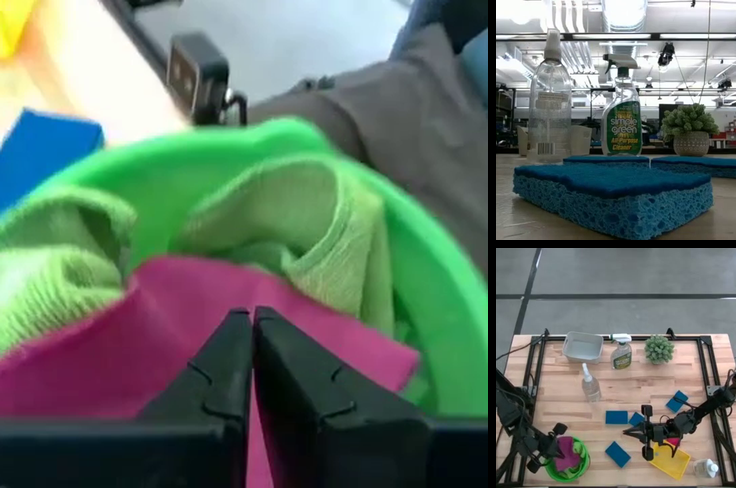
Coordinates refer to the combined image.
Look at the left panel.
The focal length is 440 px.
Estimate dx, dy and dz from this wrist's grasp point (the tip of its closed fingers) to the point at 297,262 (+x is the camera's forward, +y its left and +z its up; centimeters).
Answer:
(4.2, -1.6, 1.4)

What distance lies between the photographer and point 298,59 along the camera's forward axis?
1996 millimetres

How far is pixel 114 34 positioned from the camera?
0.402 metres

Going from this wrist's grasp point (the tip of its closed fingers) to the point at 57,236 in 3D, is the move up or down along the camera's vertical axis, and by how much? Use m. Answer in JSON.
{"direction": "up", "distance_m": 0.023}

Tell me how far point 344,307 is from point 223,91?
0.217 m

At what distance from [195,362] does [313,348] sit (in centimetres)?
2.2

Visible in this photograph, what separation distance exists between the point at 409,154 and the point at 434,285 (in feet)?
1.582

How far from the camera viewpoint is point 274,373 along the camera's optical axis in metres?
0.081

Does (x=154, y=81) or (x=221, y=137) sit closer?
(x=221, y=137)

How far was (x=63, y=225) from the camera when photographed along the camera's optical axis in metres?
0.133

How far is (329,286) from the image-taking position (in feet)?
0.501

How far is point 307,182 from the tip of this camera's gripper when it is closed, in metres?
0.068

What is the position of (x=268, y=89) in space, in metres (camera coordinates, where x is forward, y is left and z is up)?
(1.860, -0.100, 0.646)

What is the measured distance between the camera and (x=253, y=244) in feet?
0.570

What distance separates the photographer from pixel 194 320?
5.93 inches

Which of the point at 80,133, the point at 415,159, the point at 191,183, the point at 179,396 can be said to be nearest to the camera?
the point at 179,396

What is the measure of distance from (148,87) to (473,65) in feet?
1.679

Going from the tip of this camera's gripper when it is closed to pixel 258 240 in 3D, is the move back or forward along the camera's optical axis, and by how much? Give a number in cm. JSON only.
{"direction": "forward", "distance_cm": 6.3}

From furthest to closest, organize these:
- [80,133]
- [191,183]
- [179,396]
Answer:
[80,133] > [191,183] > [179,396]

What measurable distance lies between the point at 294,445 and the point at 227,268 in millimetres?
96

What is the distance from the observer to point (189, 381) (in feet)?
0.221

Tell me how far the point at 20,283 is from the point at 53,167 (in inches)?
8.21

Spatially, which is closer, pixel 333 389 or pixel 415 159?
pixel 333 389

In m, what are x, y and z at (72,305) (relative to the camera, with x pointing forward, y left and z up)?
(0.112, 0.045, -0.016)

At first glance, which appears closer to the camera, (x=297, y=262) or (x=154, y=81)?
(x=297, y=262)

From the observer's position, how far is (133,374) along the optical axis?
0.122 meters

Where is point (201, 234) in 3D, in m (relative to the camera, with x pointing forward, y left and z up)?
(0.175, 0.018, 0.003)
